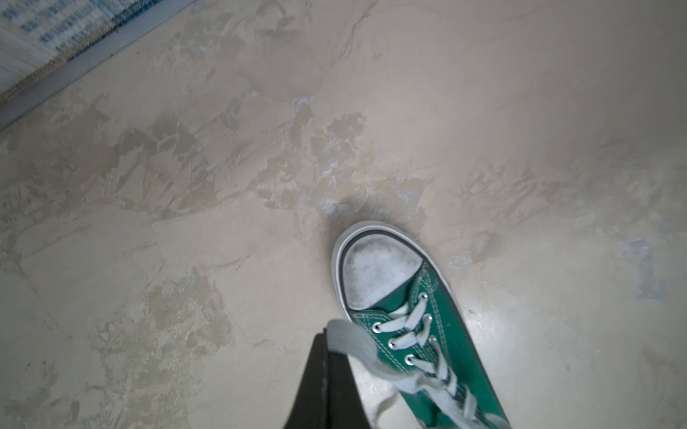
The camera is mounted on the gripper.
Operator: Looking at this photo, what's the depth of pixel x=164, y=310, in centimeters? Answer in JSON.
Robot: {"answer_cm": 23.9}
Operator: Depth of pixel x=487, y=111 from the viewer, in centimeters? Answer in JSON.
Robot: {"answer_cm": 24.3}
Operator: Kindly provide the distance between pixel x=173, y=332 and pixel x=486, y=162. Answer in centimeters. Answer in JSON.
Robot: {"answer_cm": 34.6}
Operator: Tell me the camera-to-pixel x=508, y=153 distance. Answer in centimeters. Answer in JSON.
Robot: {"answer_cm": 24.4}
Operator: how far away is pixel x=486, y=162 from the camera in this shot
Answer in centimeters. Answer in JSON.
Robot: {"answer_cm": 24.4}
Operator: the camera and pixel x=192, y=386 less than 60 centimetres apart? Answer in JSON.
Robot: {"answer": true}
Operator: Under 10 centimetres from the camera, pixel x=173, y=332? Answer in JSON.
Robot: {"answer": false}
